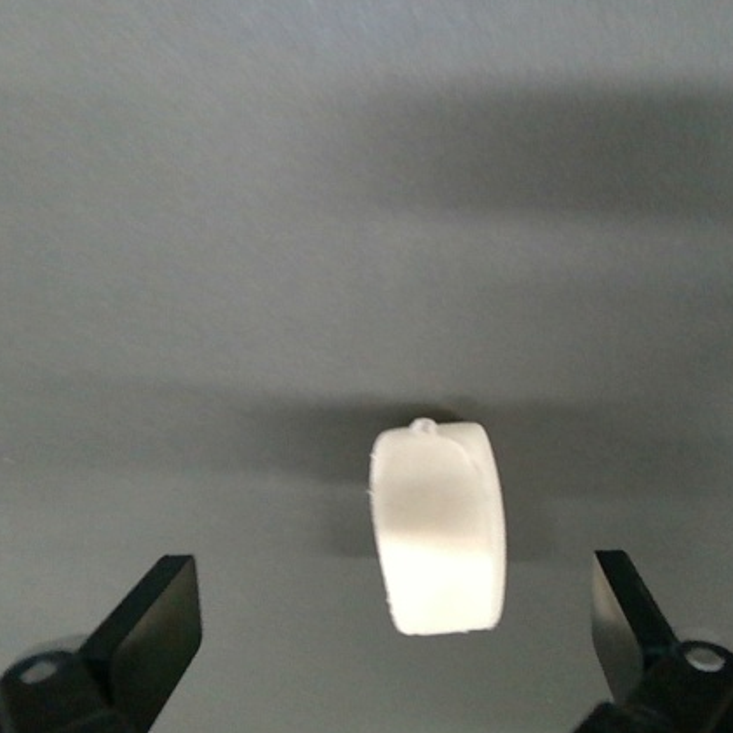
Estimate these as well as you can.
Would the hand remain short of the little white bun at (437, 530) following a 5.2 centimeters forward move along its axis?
no
